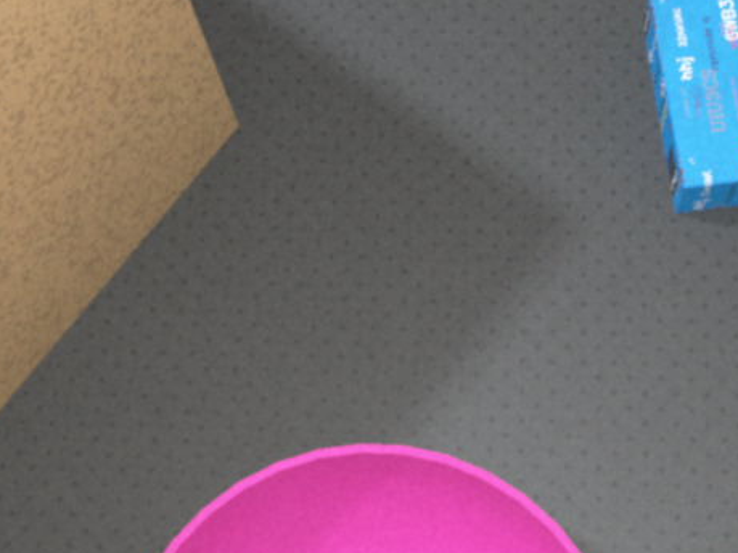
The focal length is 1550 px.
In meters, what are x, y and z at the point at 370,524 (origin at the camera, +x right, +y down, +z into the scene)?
(0.001, 0.094, 0.587)

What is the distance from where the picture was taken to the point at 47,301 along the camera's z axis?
60.9cm

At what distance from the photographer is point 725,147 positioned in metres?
0.612

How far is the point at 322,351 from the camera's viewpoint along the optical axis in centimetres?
63.0

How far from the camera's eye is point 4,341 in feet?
1.960

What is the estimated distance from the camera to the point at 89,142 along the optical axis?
55.7 centimetres

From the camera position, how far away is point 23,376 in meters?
0.633

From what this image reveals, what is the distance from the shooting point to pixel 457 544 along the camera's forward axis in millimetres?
582

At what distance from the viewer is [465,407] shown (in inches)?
24.35

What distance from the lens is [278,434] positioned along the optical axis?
2.037 feet
